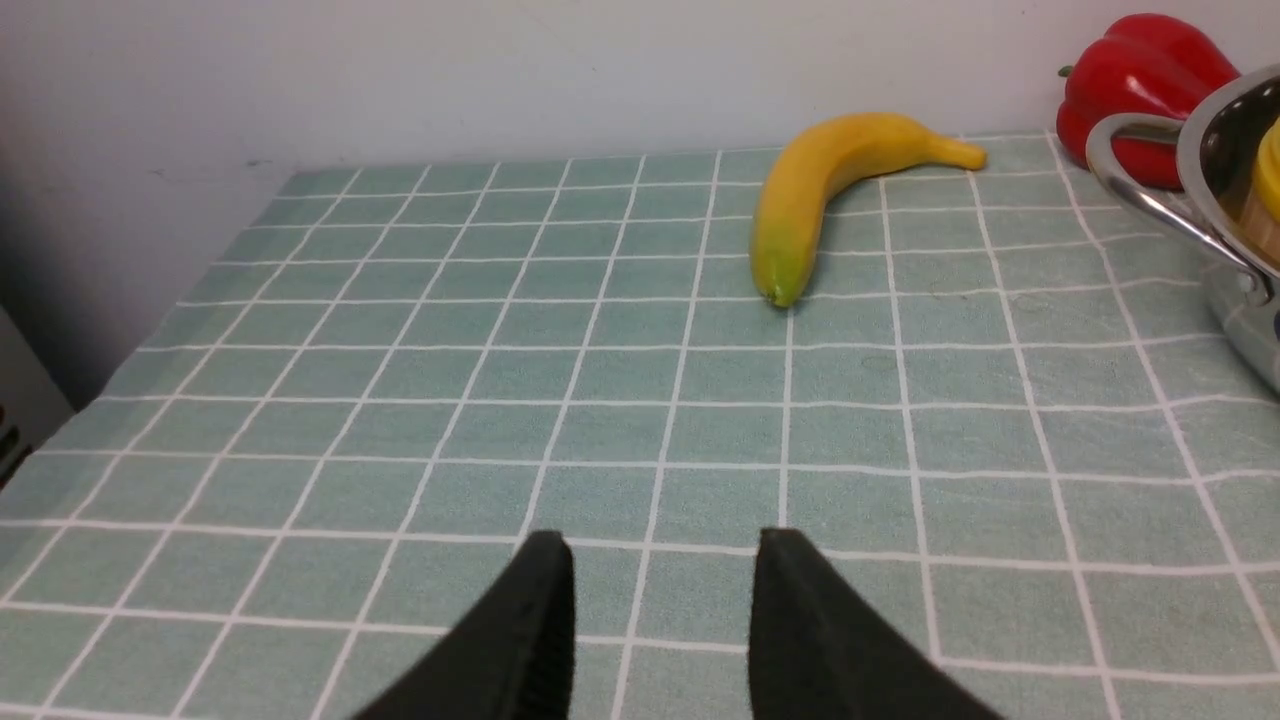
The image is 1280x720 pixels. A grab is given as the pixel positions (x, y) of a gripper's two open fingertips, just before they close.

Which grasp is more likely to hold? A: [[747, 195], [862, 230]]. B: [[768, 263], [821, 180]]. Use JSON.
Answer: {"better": "A", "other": "too_narrow"}

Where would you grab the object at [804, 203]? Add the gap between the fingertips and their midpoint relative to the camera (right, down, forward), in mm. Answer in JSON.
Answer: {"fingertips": [[761, 173], [876, 210]], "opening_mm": 74, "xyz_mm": [92, -96, 480]}

